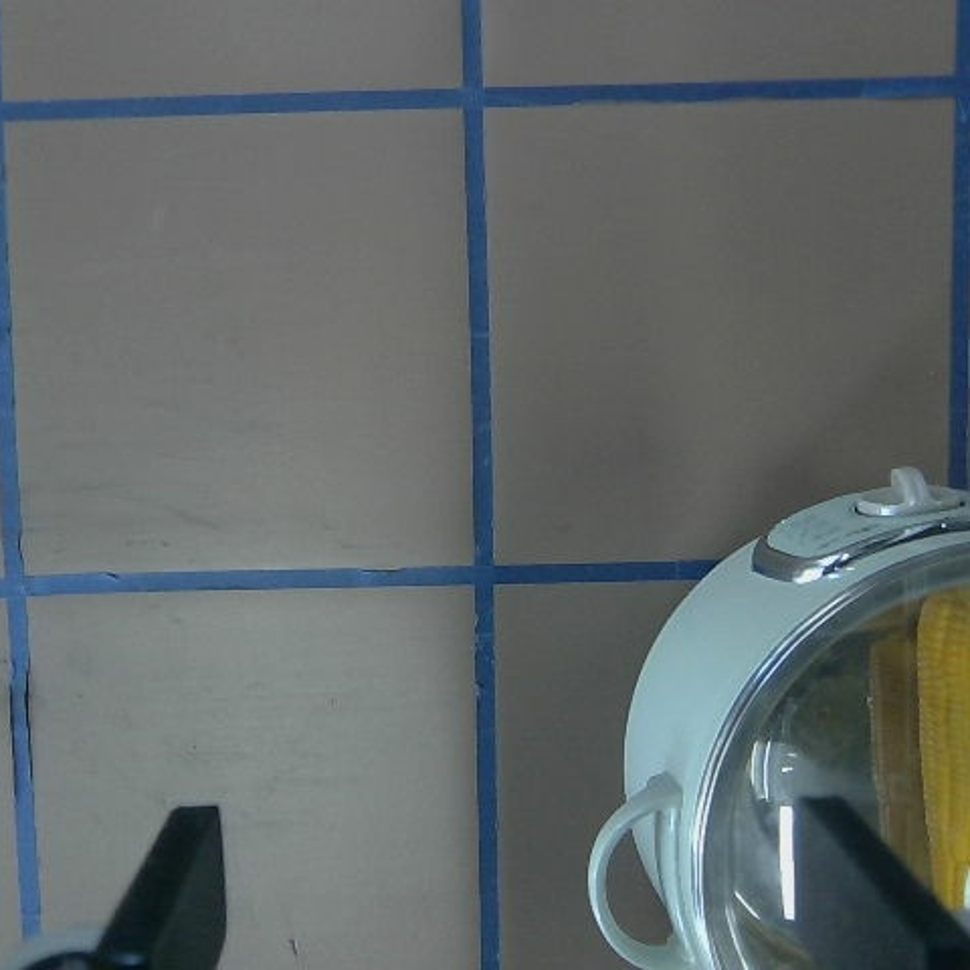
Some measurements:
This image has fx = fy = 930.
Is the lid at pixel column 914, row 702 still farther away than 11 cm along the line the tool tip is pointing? Yes
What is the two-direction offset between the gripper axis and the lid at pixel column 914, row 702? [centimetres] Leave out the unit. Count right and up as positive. 20.1, -6.3
